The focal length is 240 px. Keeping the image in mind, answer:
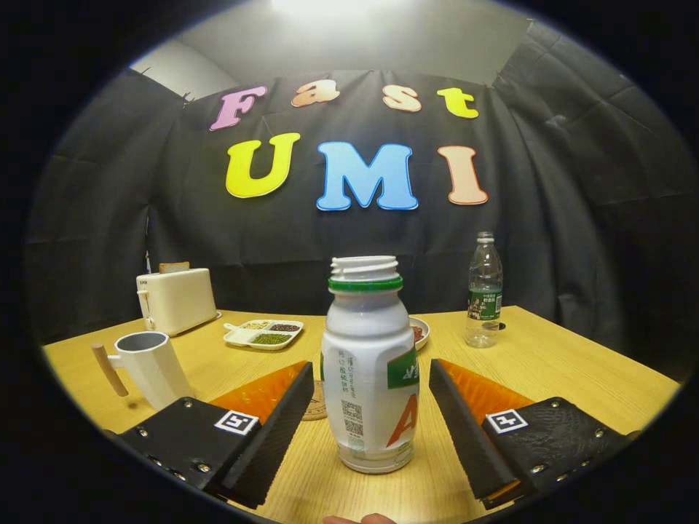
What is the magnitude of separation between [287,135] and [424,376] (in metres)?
0.960

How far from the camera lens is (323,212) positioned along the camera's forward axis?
76.8cm

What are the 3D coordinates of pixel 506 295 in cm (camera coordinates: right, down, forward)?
(57.6, 13.7, 73.8)

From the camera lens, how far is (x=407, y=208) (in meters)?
0.755

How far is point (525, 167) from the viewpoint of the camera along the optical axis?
0.693 meters

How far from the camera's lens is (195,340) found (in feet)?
1.337

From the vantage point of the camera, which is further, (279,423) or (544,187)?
(544,187)

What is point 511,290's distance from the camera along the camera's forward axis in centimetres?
72.9

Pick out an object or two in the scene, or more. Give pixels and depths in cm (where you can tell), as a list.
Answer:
- tabletop (559,371): 20.6 cm
- satin-finish toaster (176,298): 44.0 cm
- clear plastic water bottle (484,291)
- glossy white plastic bottle (370,371): 9.8 cm
- matt ceramic-looking cup (151,367)

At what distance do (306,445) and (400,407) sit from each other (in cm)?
13.9

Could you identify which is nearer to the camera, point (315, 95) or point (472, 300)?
point (472, 300)

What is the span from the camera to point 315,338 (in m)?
0.437

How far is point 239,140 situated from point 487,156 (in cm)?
100.2

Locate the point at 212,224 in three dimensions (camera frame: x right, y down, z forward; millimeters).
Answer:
(-518, -165, 789)

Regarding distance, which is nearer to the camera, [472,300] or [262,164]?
[472,300]

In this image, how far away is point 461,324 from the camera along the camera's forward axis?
48.8 cm

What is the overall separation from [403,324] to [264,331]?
15.64 inches

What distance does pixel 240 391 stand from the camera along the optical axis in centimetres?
9.7
